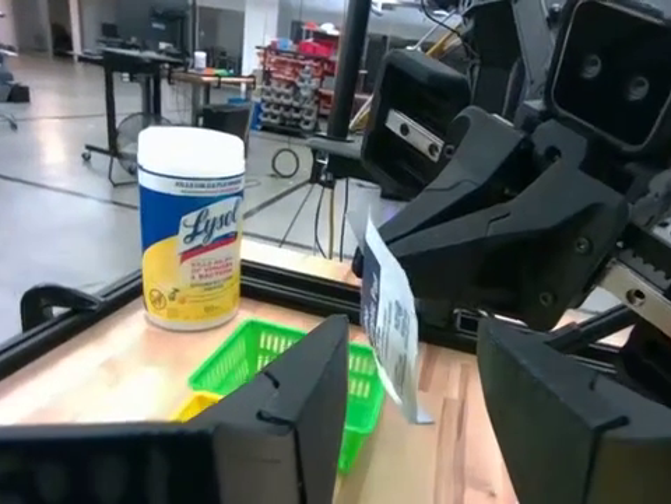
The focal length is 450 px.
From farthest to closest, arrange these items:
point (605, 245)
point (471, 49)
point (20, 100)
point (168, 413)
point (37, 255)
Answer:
point (20, 100)
point (37, 255)
point (471, 49)
point (168, 413)
point (605, 245)

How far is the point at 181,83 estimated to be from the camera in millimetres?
4400

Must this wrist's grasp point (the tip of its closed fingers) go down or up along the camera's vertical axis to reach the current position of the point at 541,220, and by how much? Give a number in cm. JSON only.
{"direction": "up", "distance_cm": 3.0}

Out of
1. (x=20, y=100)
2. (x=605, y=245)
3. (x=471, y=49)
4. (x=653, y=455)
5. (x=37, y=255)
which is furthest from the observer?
(x=20, y=100)

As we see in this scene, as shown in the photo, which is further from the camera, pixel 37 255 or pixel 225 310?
pixel 37 255

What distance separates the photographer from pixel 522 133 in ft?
0.503

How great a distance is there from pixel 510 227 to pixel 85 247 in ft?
9.676

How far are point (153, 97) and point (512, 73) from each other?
420.8cm

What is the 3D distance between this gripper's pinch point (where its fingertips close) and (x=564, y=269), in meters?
0.069

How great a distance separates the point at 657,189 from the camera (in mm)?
164

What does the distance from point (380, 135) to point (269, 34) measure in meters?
5.445

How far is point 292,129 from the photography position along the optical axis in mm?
5461

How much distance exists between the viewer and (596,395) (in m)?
0.064

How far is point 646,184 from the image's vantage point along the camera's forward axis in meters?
0.155

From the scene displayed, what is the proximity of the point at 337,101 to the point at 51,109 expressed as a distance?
18.723 ft

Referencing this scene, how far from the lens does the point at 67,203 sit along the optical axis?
10.754ft

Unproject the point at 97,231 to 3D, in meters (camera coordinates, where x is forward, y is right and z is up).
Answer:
(2.918, -1.460, 0.124)

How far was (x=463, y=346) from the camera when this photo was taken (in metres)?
0.547

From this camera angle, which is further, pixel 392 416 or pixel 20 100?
pixel 20 100

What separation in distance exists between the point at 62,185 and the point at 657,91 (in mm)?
4103

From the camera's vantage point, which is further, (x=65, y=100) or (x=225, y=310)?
(x=65, y=100)

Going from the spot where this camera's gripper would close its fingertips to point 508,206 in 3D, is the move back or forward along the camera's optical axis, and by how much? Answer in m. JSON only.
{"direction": "forward", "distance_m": 0.033}

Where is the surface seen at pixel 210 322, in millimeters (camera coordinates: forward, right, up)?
(530, -141, -81)

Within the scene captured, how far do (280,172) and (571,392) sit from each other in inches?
177.91

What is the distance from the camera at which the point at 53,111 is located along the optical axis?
18.050 ft

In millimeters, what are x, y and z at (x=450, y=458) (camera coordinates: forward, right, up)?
(389, 102, -182)

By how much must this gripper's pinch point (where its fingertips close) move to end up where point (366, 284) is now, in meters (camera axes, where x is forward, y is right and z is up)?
(0.013, -0.011, 0.011)
